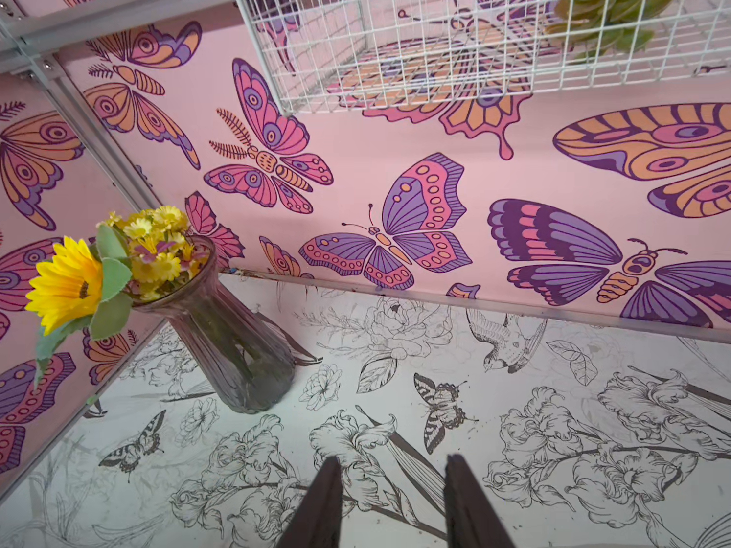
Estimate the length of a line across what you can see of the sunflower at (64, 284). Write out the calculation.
True span: about 6.6 cm
Endpoints: (30, 310), (97, 261)
Span in the image = sqrt((97 - 30)^2 + (310 - 261)^2) = 83 px
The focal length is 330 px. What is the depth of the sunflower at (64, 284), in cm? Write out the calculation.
Depth = focal length * true span / span in the image = 330 * 6.6 / 83 = 26.2 cm
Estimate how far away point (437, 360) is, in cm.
44.9
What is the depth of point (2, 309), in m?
0.475
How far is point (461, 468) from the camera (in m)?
0.086
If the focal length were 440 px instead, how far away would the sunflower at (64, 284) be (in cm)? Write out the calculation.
Depth = focal length * true span / span in the image = 440 * 6.6 / 83 = 35.0 cm
